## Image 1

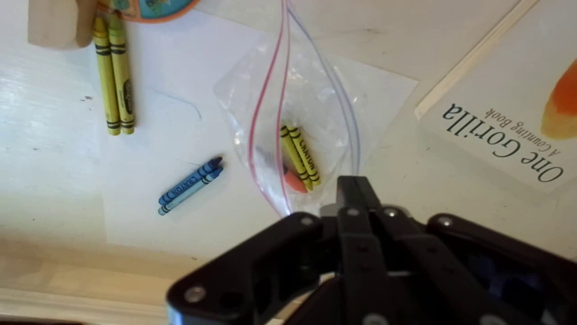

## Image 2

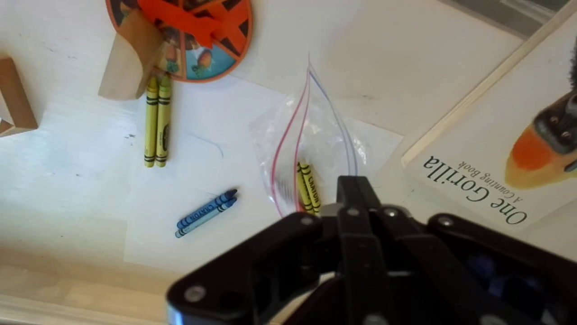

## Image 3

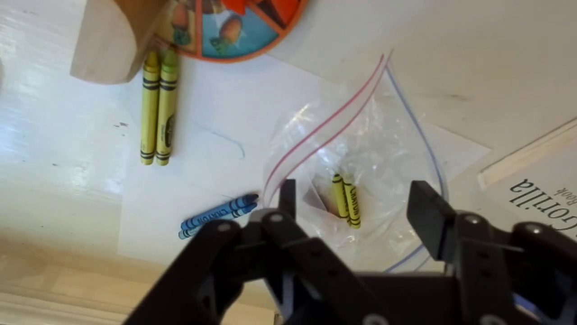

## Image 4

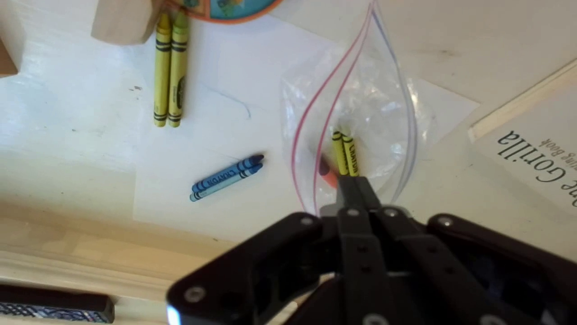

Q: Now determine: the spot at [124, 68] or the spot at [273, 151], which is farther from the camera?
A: spot at [273, 151]
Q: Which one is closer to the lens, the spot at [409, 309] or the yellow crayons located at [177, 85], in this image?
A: spot at [409, 309]
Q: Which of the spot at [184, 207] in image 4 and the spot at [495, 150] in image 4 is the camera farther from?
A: spot at [184, 207] in image 4
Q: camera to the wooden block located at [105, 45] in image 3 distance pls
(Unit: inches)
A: 5.6
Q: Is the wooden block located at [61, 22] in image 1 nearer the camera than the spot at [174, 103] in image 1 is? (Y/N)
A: Y.
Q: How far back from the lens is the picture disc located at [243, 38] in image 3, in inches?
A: 6.3
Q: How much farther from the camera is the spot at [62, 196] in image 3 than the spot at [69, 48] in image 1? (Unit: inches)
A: 3.3
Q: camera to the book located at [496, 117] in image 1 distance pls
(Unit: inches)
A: 9.3
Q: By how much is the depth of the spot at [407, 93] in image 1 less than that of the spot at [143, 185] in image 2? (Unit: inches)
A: 3.4
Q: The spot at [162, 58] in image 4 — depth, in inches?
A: 7.8
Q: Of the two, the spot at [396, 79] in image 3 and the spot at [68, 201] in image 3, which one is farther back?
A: spot at [68, 201] in image 3
